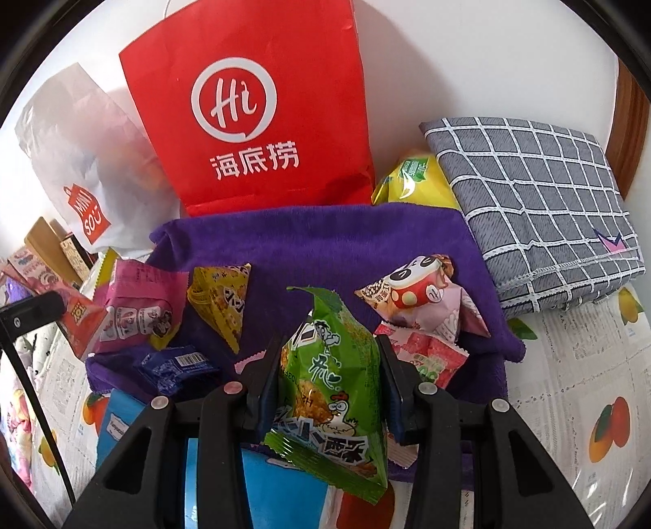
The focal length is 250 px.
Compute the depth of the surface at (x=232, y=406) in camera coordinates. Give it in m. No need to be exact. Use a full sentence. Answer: The surface at (x=232, y=406) sits 0.07 meters from the camera.
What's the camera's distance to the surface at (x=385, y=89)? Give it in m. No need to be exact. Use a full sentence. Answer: From the viewpoint of this photo, the surface at (x=385, y=89) is 0.23 meters away.
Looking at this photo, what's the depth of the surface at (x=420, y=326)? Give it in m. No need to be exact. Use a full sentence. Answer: The camera is separated from the surface at (x=420, y=326) by 0.14 meters.
